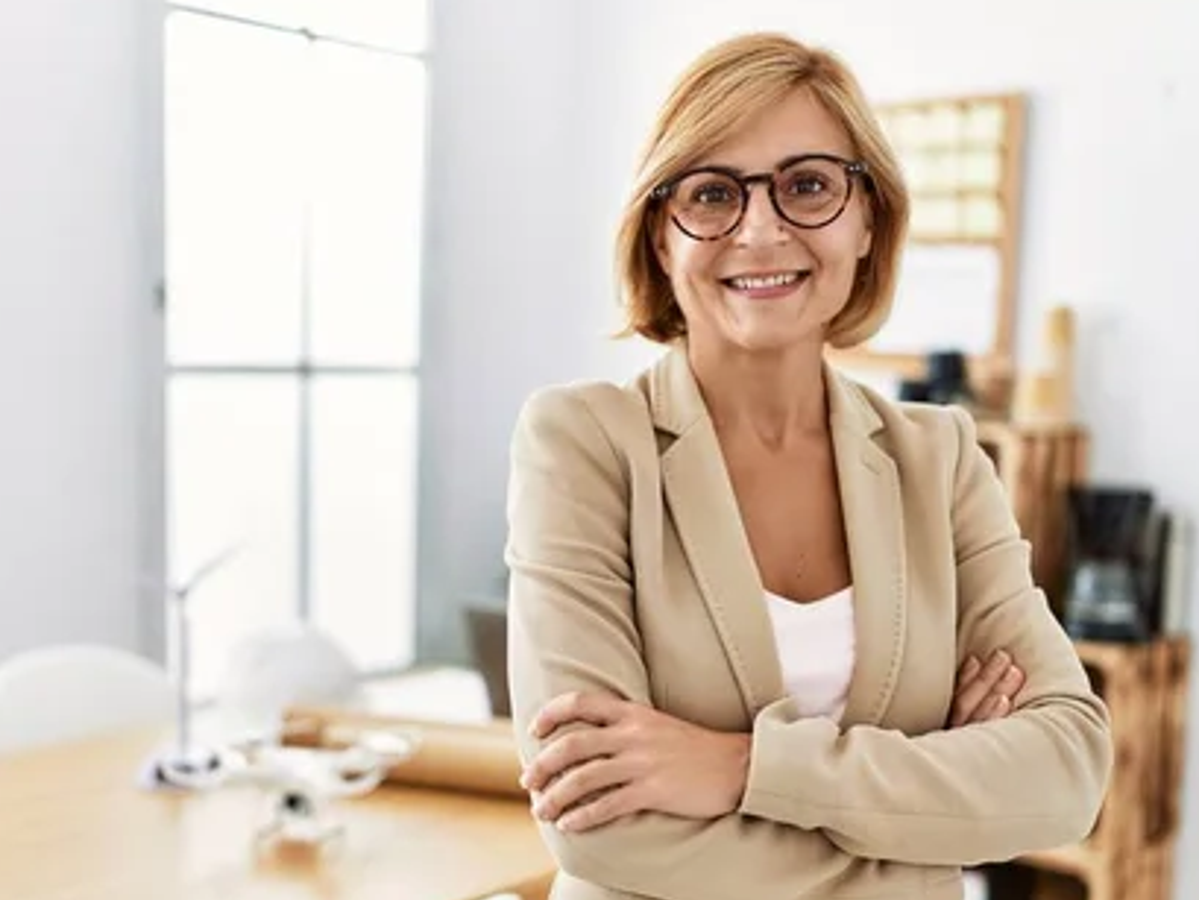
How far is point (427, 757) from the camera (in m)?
2.412
